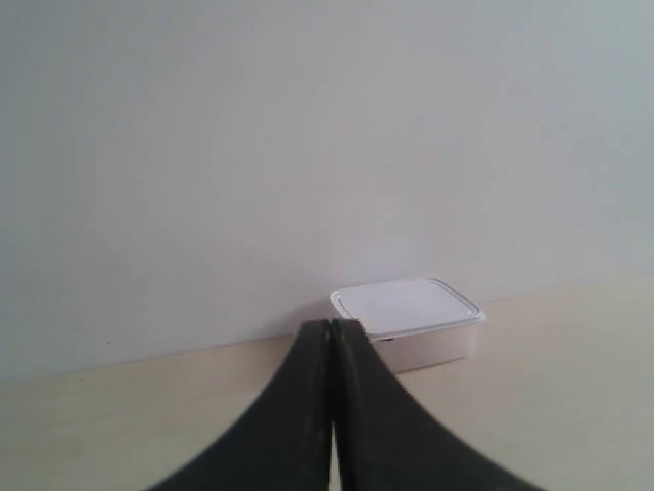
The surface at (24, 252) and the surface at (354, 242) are 0.398 meters apart.
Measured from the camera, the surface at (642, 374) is 0.633 meters away.
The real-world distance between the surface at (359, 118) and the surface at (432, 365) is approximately 0.330 meters.
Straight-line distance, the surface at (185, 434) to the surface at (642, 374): 0.552 meters.
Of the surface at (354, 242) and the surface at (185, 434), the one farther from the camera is the surface at (354, 242).
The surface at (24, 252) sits 0.563 meters from the camera.
